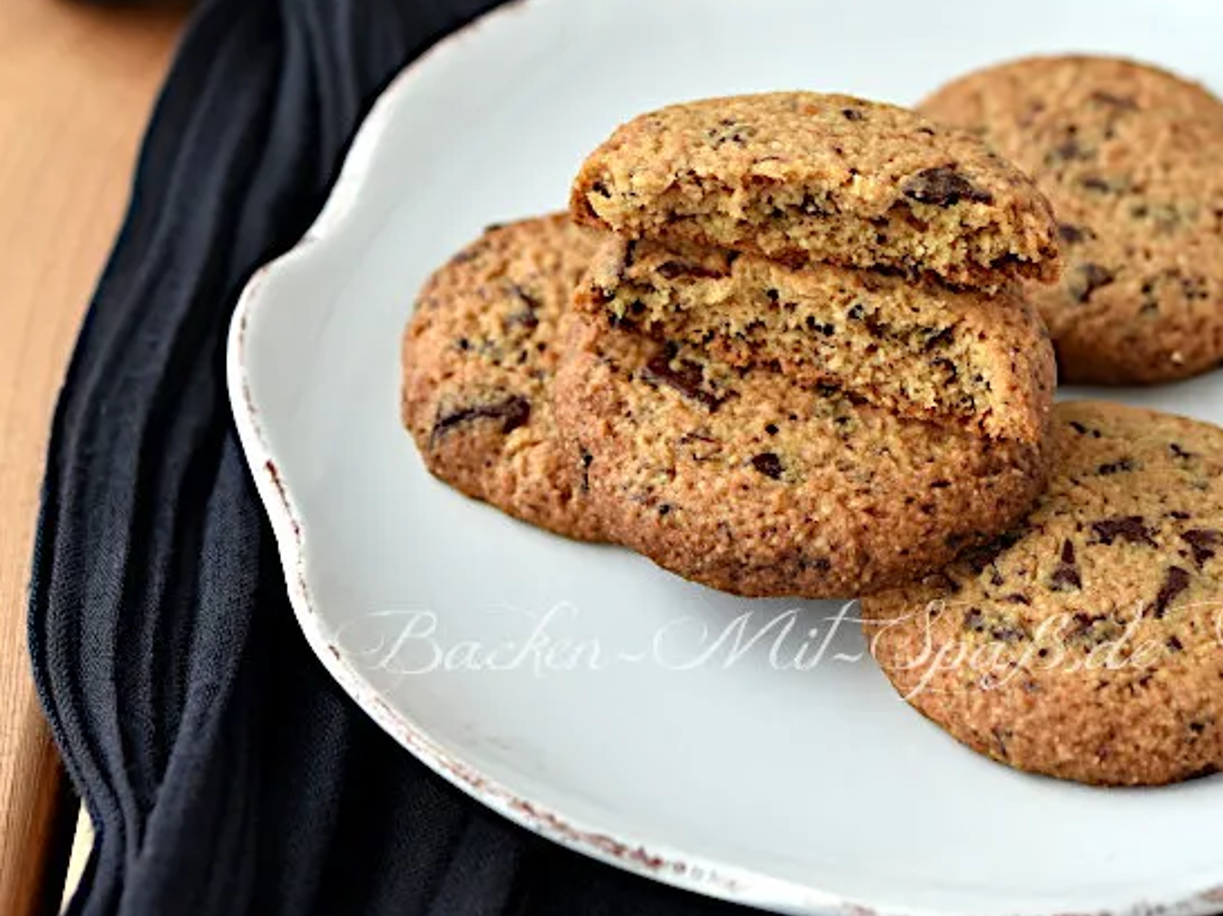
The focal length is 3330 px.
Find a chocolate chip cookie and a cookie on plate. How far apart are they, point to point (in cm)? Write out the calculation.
Chocolate chip cookie: pixel (822, 187), depth ~ 48.2 cm
Cookie on plate: pixel (773, 472), depth ~ 47.8 cm
Gap across the image ~ 4.1 cm
Depth gap = 48.2 - 47.8 = 0.4 cm
Straight-line distance = sqrt(gap across the image**2 + depth gap**2) = sqrt(4.1**2 + 0.4**2) = 4.1 cm
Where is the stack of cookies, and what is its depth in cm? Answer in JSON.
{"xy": [806, 342], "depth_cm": 49.1}
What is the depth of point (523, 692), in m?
0.475
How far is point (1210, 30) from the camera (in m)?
0.581
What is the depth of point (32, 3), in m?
0.623
